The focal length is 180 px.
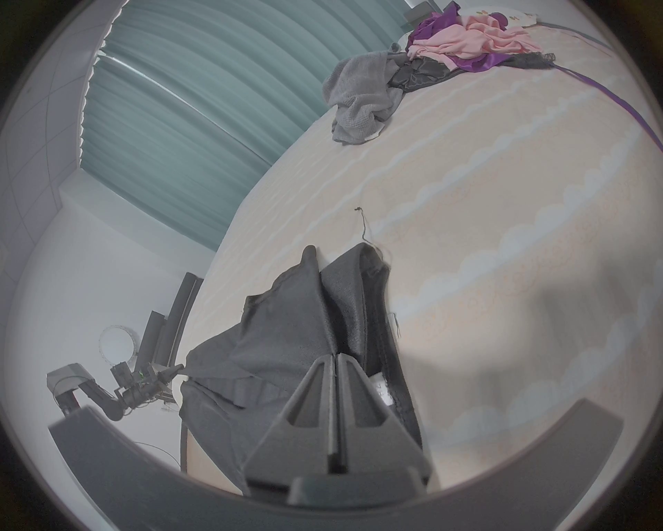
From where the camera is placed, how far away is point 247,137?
1.209m

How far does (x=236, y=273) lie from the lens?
16.11 inches

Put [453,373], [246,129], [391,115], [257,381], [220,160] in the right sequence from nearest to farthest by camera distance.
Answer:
[453,373] → [257,381] → [391,115] → [246,129] → [220,160]

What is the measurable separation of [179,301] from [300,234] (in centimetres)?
241.1

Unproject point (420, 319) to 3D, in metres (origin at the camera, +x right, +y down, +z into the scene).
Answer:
(0.055, 0.032, 0.099)

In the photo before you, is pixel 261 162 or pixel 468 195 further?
pixel 261 162

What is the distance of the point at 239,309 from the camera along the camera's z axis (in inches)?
11.87

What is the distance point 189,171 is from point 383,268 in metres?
2.110

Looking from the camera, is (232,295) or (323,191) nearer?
(323,191)

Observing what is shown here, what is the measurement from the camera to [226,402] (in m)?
0.177

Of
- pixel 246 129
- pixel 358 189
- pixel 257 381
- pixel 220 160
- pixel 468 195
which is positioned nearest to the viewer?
pixel 468 195

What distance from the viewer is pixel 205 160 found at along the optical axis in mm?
1302

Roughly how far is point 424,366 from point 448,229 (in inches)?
3.55

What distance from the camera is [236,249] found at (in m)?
0.535

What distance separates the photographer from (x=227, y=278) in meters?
0.465

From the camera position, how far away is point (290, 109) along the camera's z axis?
1.063 m

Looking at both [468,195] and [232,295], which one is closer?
[468,195]

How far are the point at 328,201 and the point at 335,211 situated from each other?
0.033 metres

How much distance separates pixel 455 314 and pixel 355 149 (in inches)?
11.66

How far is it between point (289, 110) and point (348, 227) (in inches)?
58.08

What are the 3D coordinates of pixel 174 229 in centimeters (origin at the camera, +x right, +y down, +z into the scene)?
(-208.4, -47.8, 188.5)

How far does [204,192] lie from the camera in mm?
1568

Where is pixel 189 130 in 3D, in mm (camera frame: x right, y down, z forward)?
(-1225, -1164, 1051)
